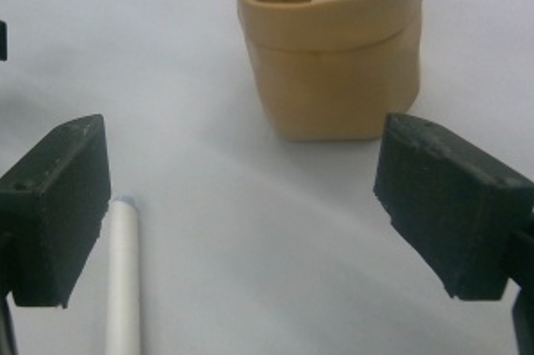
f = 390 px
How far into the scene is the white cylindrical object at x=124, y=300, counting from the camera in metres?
0.15 m
